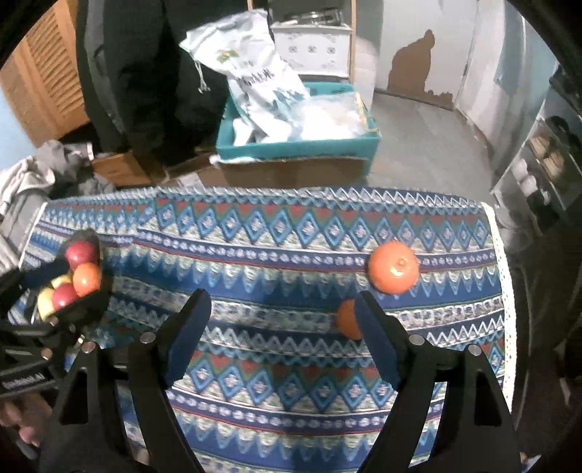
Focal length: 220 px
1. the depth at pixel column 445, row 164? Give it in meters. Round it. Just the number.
0.86
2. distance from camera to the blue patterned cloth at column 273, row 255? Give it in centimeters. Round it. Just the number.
30
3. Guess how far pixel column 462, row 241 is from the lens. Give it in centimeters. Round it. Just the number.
27
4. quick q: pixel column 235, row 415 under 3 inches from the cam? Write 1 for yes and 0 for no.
0
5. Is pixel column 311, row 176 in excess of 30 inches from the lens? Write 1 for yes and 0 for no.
0
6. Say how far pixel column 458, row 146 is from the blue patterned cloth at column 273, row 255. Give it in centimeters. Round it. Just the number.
134
